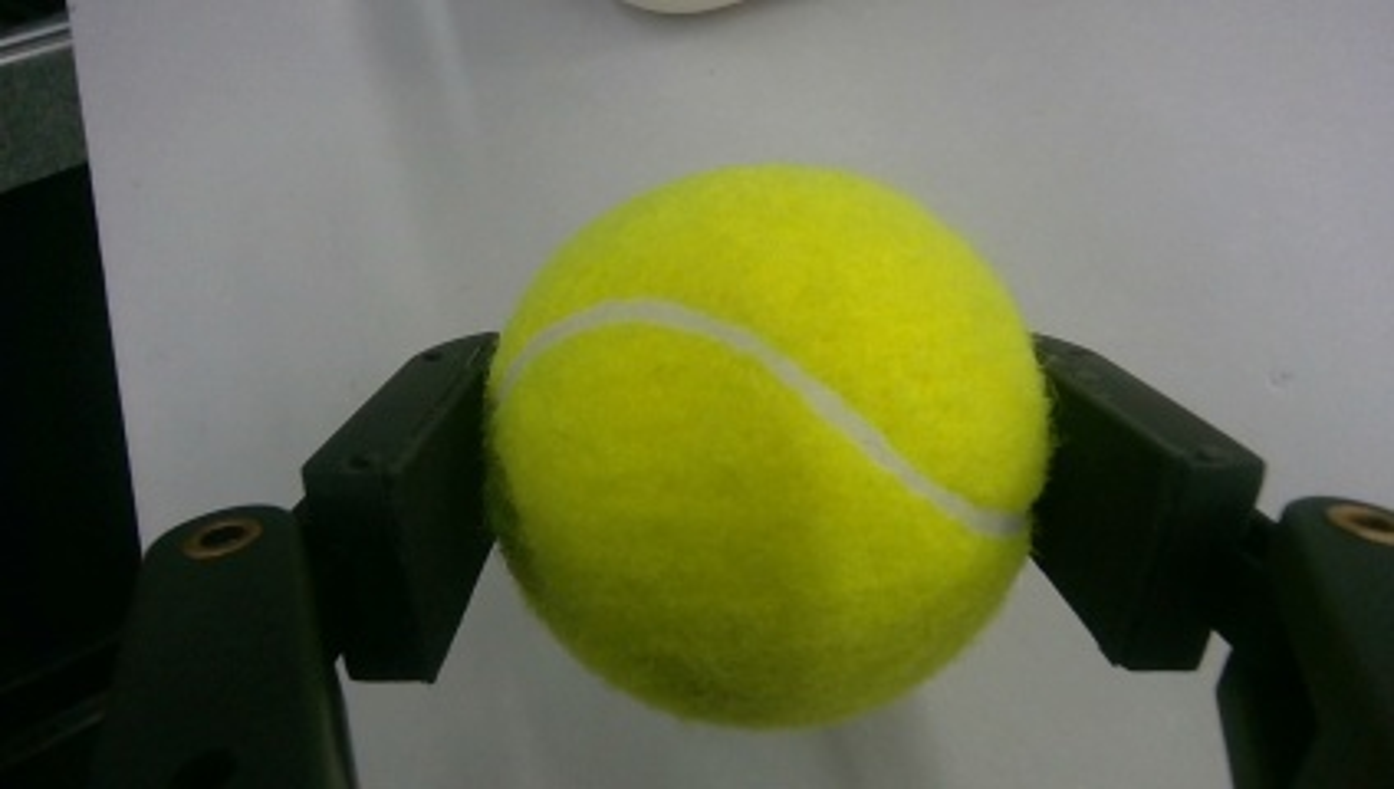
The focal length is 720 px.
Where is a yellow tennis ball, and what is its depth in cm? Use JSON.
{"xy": [770, 435], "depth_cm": 7.2}
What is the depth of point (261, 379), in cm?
16.2
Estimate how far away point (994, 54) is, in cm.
18.0
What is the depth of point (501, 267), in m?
0.17
